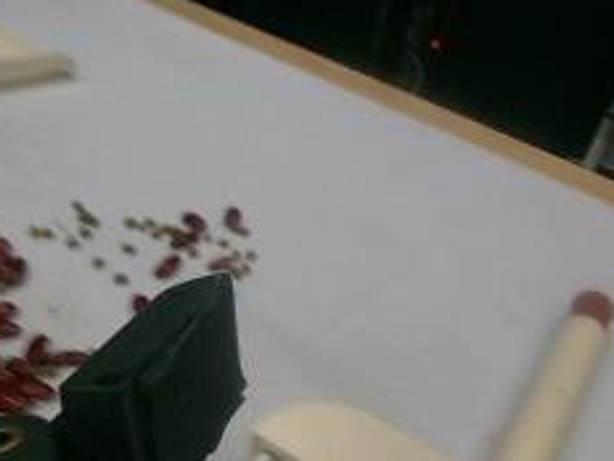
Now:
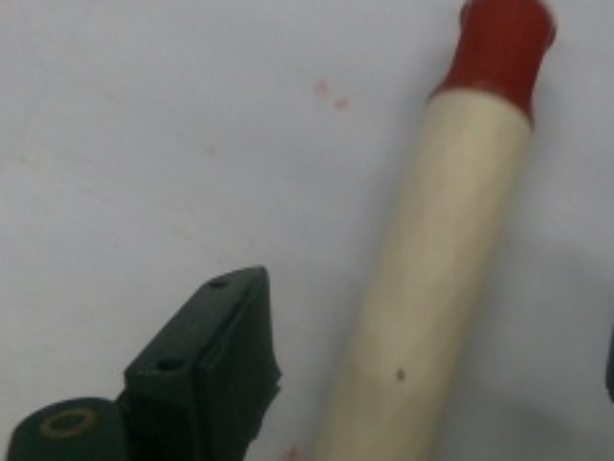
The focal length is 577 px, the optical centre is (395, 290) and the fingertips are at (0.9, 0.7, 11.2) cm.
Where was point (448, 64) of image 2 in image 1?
[570, 309]
